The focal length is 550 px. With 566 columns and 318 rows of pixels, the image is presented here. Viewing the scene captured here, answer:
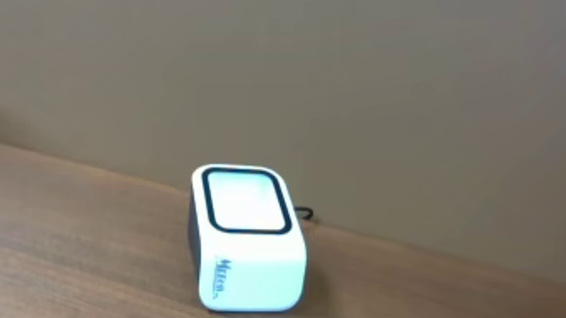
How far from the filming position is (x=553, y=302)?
56.3cm

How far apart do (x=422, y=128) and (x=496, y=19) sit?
11.8cm

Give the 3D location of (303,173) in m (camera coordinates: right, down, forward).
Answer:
(0.021, 0.017, 0.639)

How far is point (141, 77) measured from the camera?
651mm

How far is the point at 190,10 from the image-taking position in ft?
2.019

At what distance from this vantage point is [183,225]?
0.583 meters

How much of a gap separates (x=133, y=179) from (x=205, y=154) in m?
0.102

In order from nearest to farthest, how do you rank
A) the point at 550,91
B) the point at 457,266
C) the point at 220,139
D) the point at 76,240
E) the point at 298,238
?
the point at 298,238, the point at 76,240, the point at 550,91, the point at 457,266, the point at 220,139

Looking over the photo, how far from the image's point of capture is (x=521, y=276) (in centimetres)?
60.6

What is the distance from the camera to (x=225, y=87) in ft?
2.072

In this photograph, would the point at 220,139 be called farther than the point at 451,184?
Yes

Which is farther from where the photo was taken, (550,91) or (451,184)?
(451,184)

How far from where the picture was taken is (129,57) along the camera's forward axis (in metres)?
0.647

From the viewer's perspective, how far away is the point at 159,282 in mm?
466

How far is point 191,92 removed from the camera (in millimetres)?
641

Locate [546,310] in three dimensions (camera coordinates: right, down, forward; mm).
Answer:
(245, 145, 546)

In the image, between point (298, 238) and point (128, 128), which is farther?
point (128, 128)

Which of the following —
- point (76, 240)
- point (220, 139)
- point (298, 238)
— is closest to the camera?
point (298, 238)

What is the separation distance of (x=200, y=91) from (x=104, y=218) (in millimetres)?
187

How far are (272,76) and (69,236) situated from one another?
10.97 inches

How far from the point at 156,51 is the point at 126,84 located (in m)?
0.059

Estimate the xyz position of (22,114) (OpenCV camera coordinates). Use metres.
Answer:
(-0.356, -0.063, 0.705)

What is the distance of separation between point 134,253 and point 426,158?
319mm
